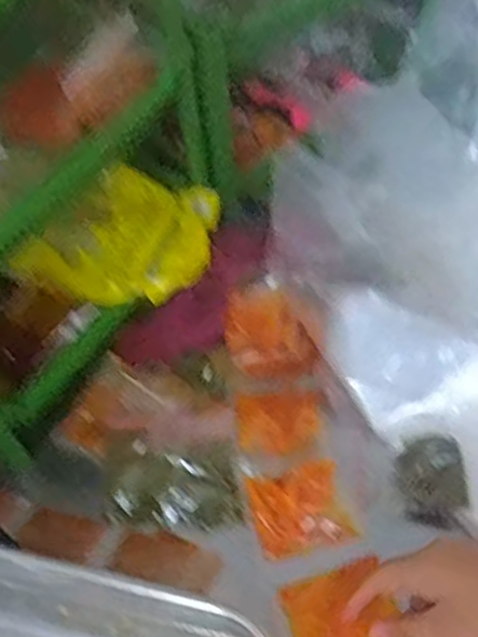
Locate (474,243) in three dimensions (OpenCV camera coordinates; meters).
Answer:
(0.206, -0.065, 0.627)

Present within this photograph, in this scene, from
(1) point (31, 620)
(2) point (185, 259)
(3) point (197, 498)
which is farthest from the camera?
(2) point (185, 259)

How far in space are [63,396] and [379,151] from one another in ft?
1.152

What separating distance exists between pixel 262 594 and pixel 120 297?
26.1 centimetres

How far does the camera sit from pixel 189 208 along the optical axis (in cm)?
64.6

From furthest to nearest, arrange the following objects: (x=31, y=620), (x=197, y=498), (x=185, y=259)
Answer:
1. (x=185, y=259)
2. (x=197, y=498)
3. (x=31, y=620)

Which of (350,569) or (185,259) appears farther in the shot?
(185,259)

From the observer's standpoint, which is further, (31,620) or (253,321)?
(253,321)

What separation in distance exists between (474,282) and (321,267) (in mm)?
136

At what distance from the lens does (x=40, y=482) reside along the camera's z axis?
568mm

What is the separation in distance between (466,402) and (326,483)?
0.408ft

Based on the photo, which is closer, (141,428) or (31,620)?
(31,620)

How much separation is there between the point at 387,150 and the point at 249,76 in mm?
241

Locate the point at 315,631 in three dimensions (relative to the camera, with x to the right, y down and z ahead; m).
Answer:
(0.053, 0.219, 0.482)

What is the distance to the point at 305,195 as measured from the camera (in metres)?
0.552

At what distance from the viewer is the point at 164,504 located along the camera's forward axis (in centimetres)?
53.5

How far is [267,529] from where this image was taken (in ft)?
1.724

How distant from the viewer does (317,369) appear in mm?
598

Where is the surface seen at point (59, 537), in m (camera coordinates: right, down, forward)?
(-0.133, 0.163, 0.537)

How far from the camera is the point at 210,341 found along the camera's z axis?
658mm

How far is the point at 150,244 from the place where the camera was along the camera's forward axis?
2.015 ft

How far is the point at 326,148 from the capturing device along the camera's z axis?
0.671m

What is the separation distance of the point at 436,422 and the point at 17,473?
0.330m
